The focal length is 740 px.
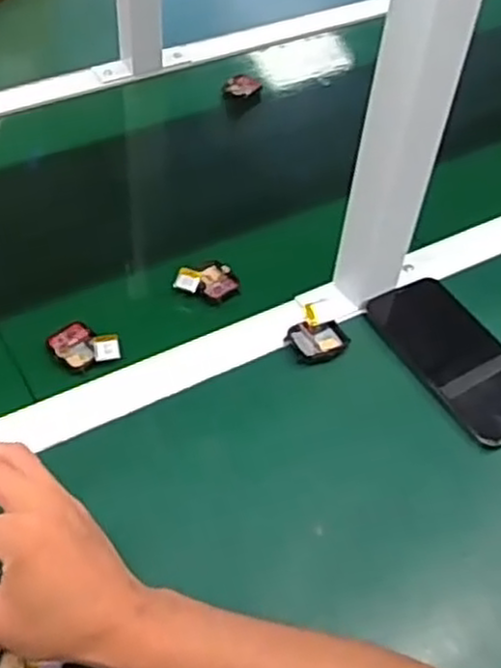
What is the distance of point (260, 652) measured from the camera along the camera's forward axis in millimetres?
389

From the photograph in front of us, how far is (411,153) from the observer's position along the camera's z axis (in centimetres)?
53.6

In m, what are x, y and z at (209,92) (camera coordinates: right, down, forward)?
(-0.047, -0.277, 0.845)

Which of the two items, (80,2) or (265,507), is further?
(80,2)

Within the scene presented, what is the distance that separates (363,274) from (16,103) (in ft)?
1.50

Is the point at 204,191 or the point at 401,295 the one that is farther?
the point at 204,191

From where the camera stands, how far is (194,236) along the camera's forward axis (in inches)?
39.58

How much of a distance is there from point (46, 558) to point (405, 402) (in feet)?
0.98

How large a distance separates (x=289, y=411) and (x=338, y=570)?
0.396 feet

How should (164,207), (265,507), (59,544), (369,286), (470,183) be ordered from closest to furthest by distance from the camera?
1. (59,544)
2. (265,507)
3. (369,286)
4. (470,183)
5. (164,207)

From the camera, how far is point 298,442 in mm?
537

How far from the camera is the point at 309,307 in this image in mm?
610

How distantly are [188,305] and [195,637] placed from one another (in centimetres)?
31.5

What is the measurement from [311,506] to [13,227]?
0.74 metres

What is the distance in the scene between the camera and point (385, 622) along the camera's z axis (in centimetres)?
46.4

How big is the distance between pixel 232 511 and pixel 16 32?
80.2cm

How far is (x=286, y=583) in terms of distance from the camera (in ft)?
1.58

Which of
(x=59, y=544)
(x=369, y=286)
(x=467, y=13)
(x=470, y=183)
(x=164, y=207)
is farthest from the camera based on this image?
(x=164, y=207)

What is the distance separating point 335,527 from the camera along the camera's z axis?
19.78 inches

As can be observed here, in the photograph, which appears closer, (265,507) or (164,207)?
(265,507)

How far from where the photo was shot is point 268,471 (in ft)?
1.72

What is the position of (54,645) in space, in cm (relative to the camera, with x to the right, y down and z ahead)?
(-10.1, 16.0, 38.2)

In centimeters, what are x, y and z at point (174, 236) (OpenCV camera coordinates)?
(-10.6, -13.5, 101.9)
